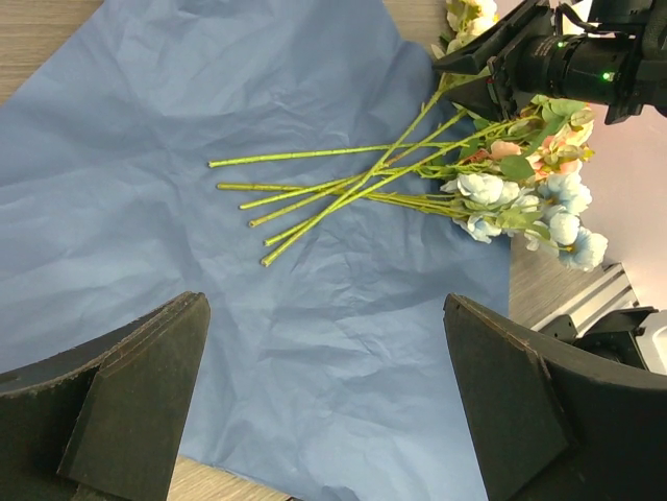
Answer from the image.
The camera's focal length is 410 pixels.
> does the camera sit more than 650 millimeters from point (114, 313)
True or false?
False.
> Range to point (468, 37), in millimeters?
About 598 millimeters from the camera.
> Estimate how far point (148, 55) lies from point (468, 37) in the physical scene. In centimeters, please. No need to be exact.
Just about 45 centimeters.
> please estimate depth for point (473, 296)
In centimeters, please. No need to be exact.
I'd say 52 centimeters.
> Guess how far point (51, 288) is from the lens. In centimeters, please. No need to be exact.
It's 31 centimeters away.
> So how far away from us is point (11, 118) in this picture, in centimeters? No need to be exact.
I'd estimate 32 centimeters.
